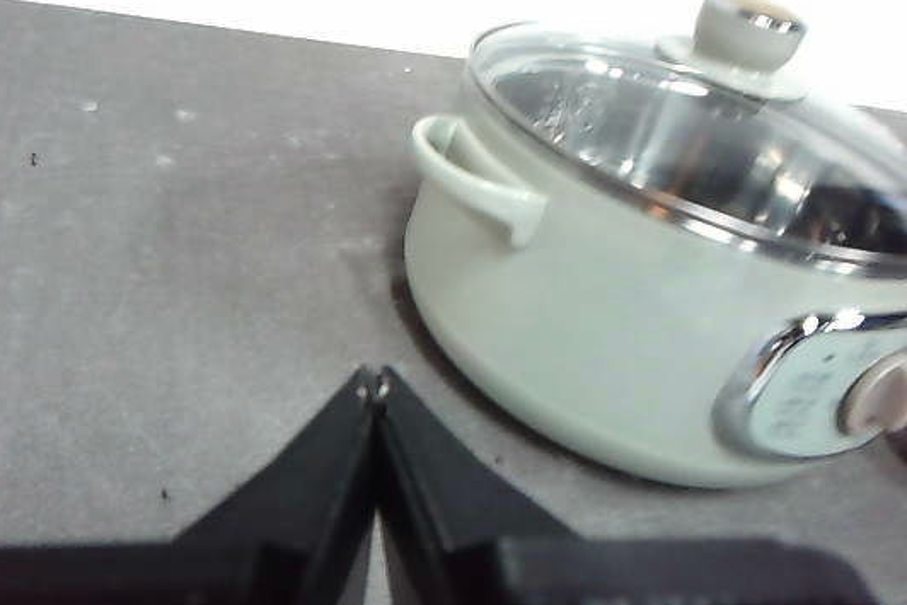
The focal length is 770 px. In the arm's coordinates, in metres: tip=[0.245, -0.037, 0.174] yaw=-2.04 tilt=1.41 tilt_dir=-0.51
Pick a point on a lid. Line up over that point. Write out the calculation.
Lid: at (693, 128)
Spot straight below the gripper: below the picture
Offset right in the picture ≈ 0.205 m
Offset up in the picture ≈ 0.333 m
Picture right, in the arm's axes = (cos(yaw), sin(yaw)) = (cos(-2.04), sin(-2.04)) = (-0.452, -0.892)
Picture up, in the arm's axes = (-sin(yaw), cos(yaw)) = (0.892, -0.452)
Move = offset right · picture right + offset up · picture up = 0.205 · (-0.452, -0.892) + 0.333 · (0.892, -0.452) = (0.204, -0.333) m
New position = tip + move = (0.245, -0.037) + (0.204, -0.333) = (0.449, -0.370) m
Length of the move = √(0.204² + (-0.333)²) = 0.391 m
Lined up to begin with (within 0.02 m)? 0.391 ≥ 0.02, so no
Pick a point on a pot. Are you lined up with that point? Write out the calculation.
Pot: at (655, 242)
Spot straight below the gripper: below the picture
Offset right in the picture ≈ 0.112 m
Offset up in the picture ≈ 0.142 m
Picture right, in the arm's axes = (cos(yaw), sin(yaw)) = (cos(-2.04), sin(-2.04)) = (-0.452, -0.892)
Picture up, in the arm's axes = (-sin(yaw), cos(yaw)) = (0.892, -0.452)
Move = offset right · picture right + offset up · picture up = 0.112 · (-0.452, -0.892) + 0.142 · (0.892, -0.452) = (0.076, -0.164) m
New position = tip + move = (0.245, -0.037) + (0.076, -0.164) = (0.321, -0.201) m
Length of the move = √(0.076² + (-0.164)²) = 0.181 m
Lined up (within 0.02 m)? 0.181 ≥ 0.02, so no
